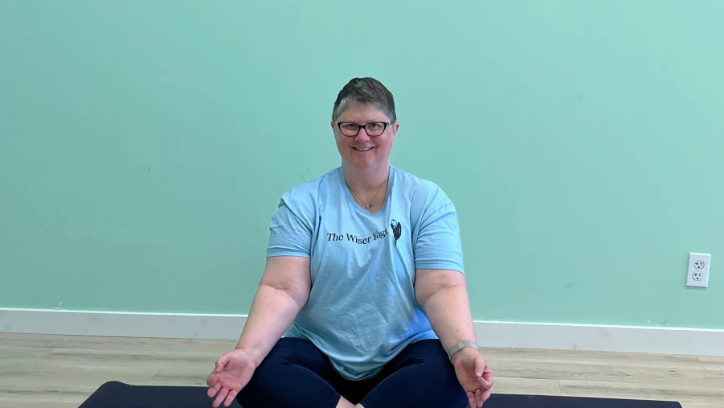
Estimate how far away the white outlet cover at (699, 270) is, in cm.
263.5
